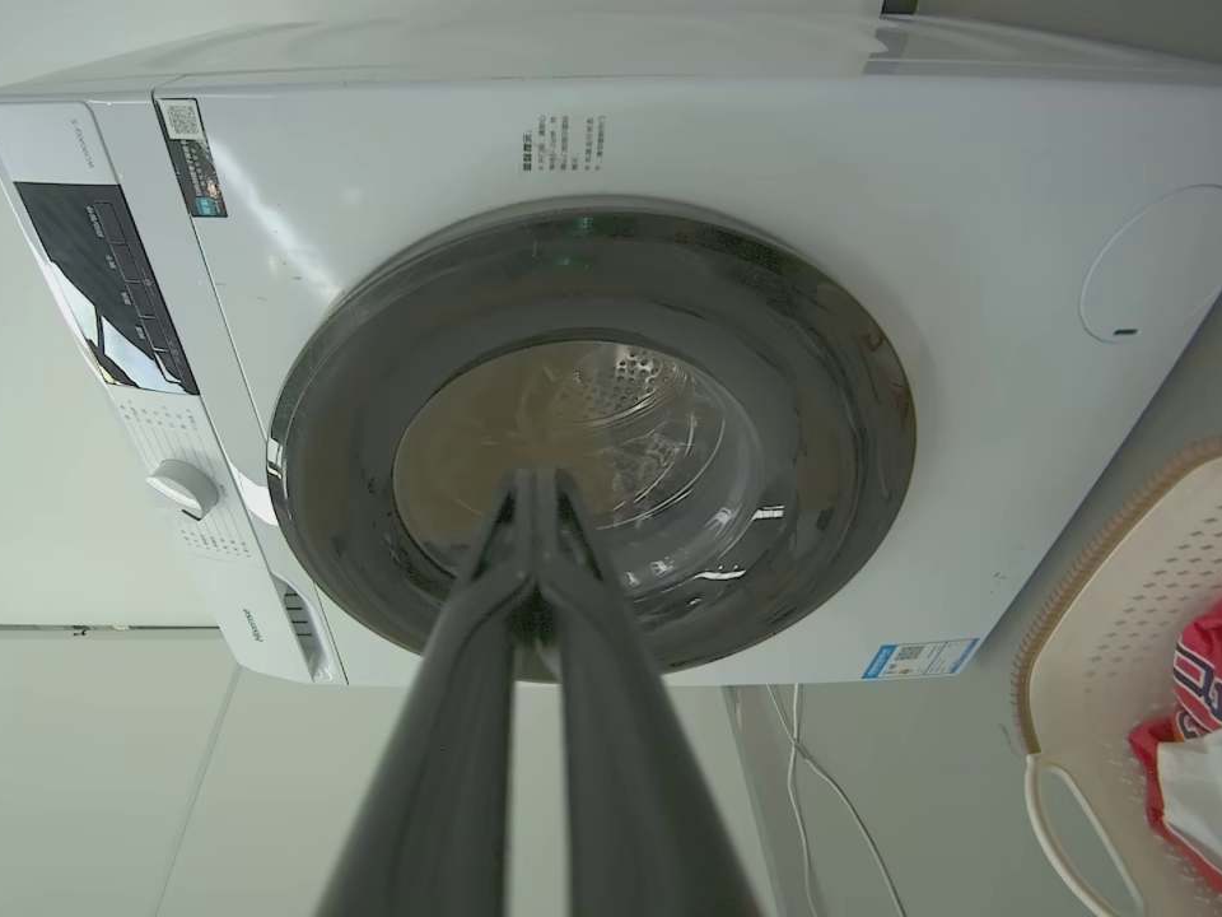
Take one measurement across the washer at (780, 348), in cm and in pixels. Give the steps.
Physical span ≈ 81.3 cm
Endpoints: (83, 352), (1184, 346)
Span in the image = sqrt((1184 - 83)^2 + (352 - 346)^2) = 1101 px
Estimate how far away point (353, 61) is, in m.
0.403
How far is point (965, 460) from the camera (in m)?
0.508
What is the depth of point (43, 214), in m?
0.399
